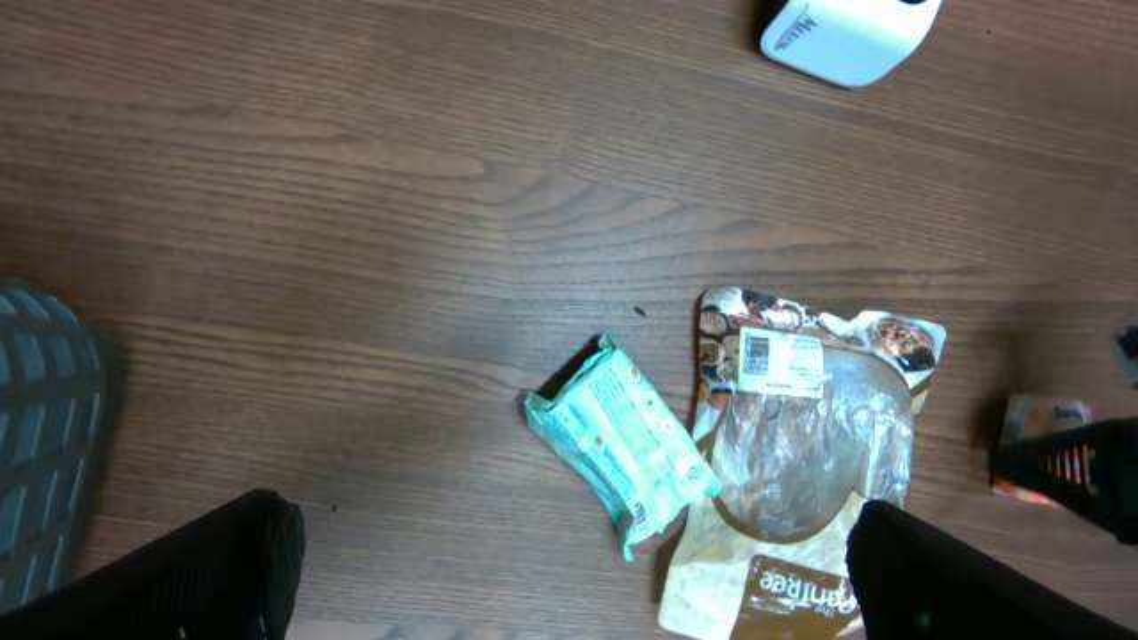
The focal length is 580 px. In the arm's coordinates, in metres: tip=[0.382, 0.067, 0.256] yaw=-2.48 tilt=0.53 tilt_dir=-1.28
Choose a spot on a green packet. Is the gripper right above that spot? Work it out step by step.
Green packet: pixel (607, 424)
Where the gripper would land: (481, 390)
Error right in the picture: about 0.072 m
Error up in the picture: about -0.018 m
Picture right, in the arm's axes = (cos(yaw), sin(yaw)) = (cos(-2.48), sin(-2.48)) = (-0.789, -0.614)
Picture up, in the arm's axes = (-sin(yaw), cos(yaw)) = (0.614, -0.789)
Move = error right * picture right + error up * picture up = 0.072 * (-0.789, -0.614) + (-0.018) * (0.614, -0.789) = (-0.068, -0.030) m
Target = tip + move = (0.382, 0.067) + (-0.068, -0.030) = (0.314, 0.037) m
Length of the move = sqrt((-0.068)^2 + (-0.030)^2) = 0.074 m
Lined up (within 0.02 m)? 0.074 >= 0.02, so no
